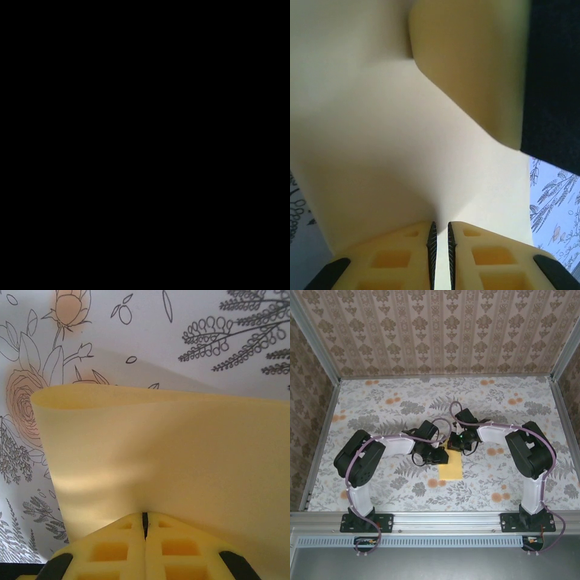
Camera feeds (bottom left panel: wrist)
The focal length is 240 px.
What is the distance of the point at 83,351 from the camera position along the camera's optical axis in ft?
0.282

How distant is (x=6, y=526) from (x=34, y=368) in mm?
135

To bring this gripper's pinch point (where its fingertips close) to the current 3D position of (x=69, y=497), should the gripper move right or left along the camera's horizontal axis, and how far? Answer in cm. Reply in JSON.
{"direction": "left", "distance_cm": 3.7}

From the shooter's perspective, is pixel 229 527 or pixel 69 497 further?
pixel 69 497

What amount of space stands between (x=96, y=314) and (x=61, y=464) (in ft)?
0.218

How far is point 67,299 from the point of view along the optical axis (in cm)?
8.3

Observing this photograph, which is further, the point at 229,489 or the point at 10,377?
the point at 10,377

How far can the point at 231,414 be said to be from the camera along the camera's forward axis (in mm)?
65

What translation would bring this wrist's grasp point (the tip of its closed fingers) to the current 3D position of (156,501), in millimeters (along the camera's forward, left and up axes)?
(-4, -4, 10)

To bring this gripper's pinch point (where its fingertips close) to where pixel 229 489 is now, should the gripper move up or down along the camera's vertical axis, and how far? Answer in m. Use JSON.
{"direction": "up", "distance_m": 0.019}

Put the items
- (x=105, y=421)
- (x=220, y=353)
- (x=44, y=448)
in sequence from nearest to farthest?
(x=220, y=353) < (x=105, y=421) < (x=44, y=448)

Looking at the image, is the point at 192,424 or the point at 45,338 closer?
the point at 192,424

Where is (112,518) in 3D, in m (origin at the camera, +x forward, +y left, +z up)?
(0.105, 0.014, -0.037)

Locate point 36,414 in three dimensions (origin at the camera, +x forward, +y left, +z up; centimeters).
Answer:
(10.6, 4.9, 0.9)

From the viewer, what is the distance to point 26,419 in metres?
0.119

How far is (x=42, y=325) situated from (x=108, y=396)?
0.138 feet

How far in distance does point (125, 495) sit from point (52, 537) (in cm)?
7.8

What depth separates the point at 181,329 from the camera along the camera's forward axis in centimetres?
6.5

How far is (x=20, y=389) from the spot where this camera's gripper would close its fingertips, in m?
0.086

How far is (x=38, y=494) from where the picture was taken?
0.445 feet

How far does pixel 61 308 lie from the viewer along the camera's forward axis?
0.279ft

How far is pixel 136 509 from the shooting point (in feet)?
0.312

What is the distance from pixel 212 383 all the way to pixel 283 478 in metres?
0.032

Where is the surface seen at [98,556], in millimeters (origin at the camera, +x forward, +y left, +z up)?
(68, 13, -35)

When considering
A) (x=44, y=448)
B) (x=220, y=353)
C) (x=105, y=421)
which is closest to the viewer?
(x=220, y=353)

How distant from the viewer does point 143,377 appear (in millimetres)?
76

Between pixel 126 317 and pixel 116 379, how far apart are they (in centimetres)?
2.0
